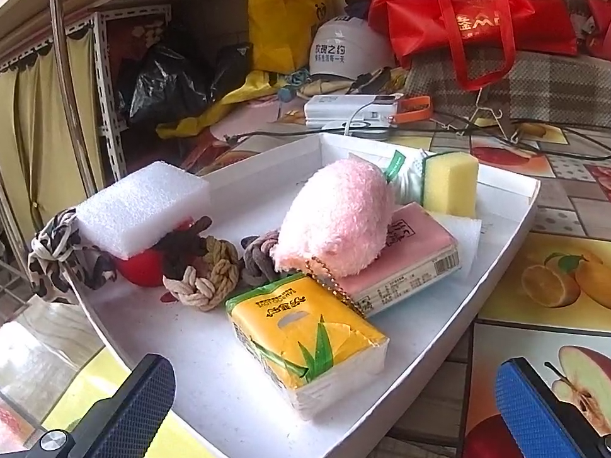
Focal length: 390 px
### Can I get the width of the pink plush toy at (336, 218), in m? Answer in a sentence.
To fit around the pink plush toy at (336, 218), the fingers should spread 0.053 m.

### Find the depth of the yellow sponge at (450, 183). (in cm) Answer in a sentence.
The yellow sponge at (450, 183) sits 27.0 cm from the camera.

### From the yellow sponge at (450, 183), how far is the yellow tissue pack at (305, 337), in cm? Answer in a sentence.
In the real scene, the yellow sponge at (450, 183) and the yellow tissue pack at (305, 337) are separated by 16.6 cm, point to point.

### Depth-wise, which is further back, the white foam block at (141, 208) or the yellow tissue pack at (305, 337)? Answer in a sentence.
Comparing how far the white foam block at (141, 208) and the yellow tissue pack at (305, 337) are from the camera, the farther is the white foam block.

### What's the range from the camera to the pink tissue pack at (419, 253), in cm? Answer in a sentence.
Looking through the camera, the pink tissue pack at (419, 253) is about 20.6 cm away.

